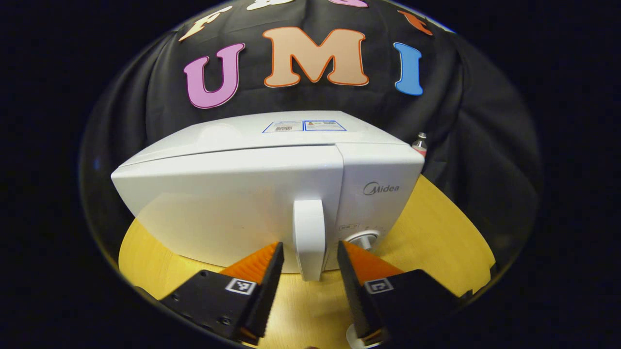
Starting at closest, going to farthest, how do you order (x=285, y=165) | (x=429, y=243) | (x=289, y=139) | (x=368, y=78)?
(x=285, y=165), (x=289, y=139), (x=429, y=243), (x=368, y=78)

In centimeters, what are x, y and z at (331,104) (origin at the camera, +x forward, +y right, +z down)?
(43.6, 6.9, -26.4)

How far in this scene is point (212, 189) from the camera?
10.2 cm

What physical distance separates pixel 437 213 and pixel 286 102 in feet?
1.945

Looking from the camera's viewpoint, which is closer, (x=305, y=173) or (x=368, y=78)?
(x=305, y=173)

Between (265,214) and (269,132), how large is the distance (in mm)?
92

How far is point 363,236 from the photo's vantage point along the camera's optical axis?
143 mm

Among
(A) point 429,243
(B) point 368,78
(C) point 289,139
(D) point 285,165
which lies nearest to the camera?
(D) point 285,165

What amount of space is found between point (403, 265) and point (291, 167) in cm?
30.1

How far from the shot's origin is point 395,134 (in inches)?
20.23

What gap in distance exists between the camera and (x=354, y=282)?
0.235 ft

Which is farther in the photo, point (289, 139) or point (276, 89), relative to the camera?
point (276, 89)

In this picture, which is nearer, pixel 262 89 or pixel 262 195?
pixel 262 195

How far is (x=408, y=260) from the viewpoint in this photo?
218mm

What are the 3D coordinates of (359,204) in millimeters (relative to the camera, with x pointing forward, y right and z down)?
(119, 40, 25)

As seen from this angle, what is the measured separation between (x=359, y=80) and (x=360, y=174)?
45.9 cm

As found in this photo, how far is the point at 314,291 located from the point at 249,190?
0.703 ft

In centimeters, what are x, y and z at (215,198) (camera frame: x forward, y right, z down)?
(10.7, -7.5, 1.9)

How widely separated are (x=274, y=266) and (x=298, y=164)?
3.42 inches

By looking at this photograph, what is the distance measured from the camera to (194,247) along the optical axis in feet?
0.533

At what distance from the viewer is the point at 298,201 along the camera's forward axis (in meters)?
0.112

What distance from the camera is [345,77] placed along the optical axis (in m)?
0.373

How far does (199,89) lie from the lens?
38.1 centimetres
